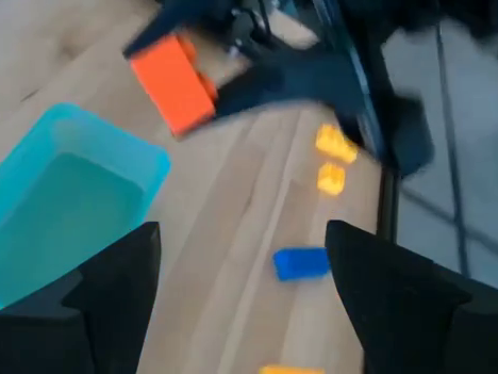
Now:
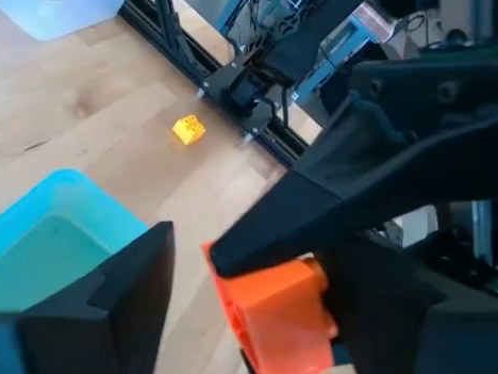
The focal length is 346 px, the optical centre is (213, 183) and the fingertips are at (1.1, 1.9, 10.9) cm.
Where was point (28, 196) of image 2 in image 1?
[29, 136]
